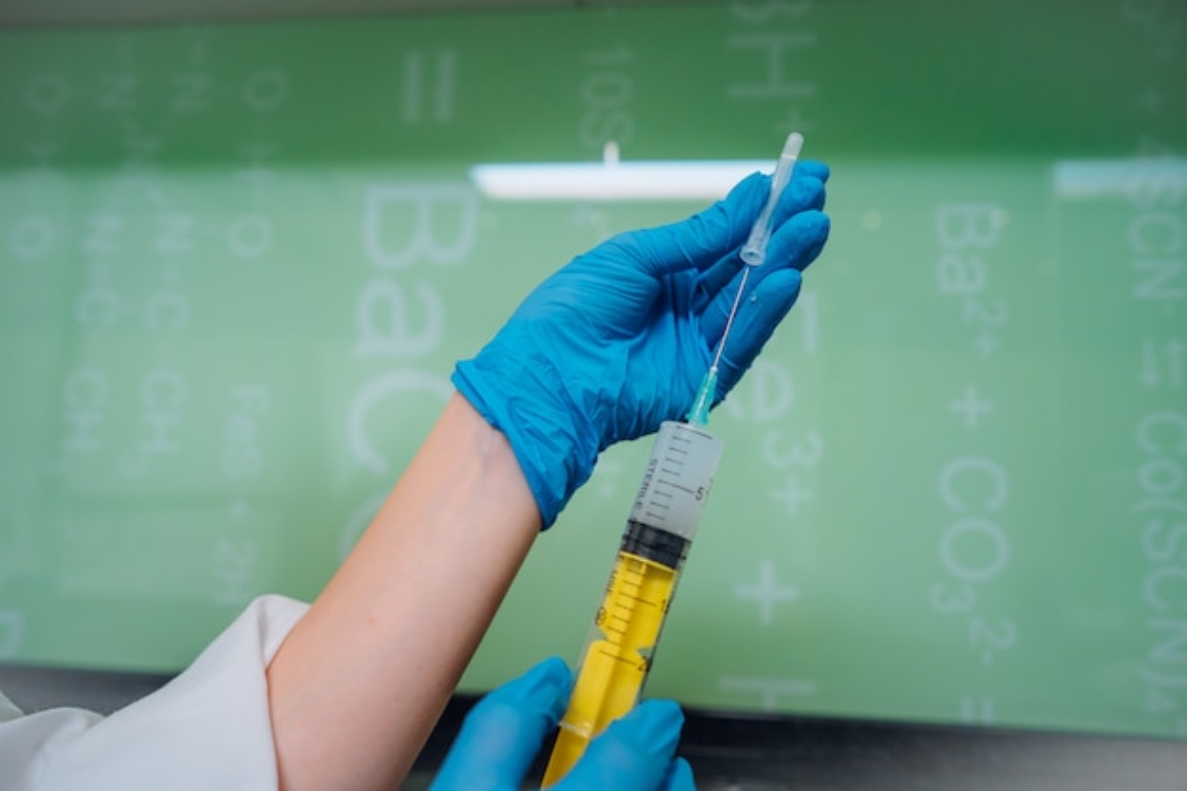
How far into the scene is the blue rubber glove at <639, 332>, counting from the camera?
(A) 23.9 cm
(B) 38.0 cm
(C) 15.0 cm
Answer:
B
